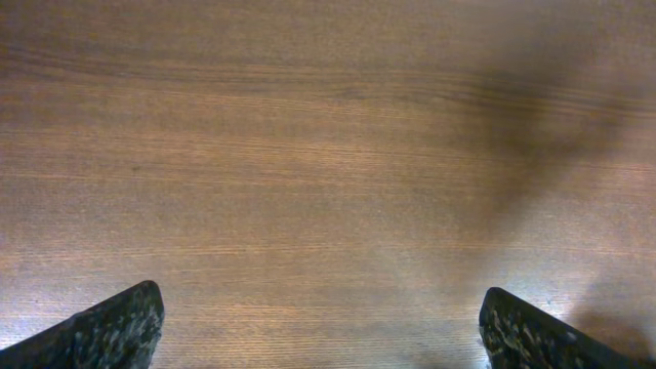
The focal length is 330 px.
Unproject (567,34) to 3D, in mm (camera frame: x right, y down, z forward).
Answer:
(322, -204, 444)

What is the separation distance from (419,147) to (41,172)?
0.388 meters

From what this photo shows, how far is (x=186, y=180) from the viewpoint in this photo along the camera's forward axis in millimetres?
337

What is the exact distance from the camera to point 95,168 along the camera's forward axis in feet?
1.065

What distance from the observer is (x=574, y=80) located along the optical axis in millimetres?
434

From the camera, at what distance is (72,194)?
0.318 metres

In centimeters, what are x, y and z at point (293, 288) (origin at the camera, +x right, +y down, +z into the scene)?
(-3.6, 10.5, 33.8)

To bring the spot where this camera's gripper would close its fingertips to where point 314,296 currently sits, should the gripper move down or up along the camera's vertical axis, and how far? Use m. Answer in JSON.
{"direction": "down", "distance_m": 0.080}

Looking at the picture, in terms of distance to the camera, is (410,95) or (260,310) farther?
(410,95)

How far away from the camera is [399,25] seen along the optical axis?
1.326 feet

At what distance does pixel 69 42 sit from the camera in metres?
0.339

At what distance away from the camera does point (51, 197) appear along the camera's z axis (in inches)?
12.37

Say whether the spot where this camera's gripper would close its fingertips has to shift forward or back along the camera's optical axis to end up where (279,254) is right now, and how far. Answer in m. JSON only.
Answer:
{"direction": "forward", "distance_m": 0.245}

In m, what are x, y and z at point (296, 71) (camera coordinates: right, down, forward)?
(-0.036, -0.128, 0.374)

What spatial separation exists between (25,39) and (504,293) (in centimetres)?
46.3

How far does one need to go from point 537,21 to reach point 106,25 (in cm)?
52.4

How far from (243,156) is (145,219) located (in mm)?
114

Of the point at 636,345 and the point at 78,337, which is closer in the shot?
the point at 78,337

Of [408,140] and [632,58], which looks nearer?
[408,140]

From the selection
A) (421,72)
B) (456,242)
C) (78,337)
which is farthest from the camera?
(421,72)

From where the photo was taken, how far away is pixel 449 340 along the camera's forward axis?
1.167 ft

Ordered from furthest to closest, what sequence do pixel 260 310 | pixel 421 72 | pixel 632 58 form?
pixel 632 58 → pixel 421 72 → pixel 260 310

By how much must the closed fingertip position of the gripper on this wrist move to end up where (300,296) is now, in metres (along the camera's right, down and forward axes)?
(-0.027, 0.080, 0.242)

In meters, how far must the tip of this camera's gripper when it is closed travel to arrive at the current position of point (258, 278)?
0.256

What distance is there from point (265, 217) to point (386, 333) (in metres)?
0.175

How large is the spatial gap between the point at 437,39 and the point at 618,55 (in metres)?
0.267

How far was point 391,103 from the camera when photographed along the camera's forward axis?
38.7cm
